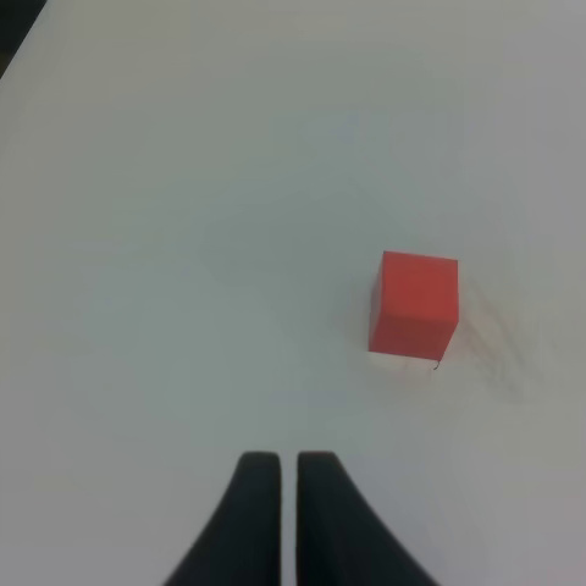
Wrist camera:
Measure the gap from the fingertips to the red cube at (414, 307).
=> 249 mm.
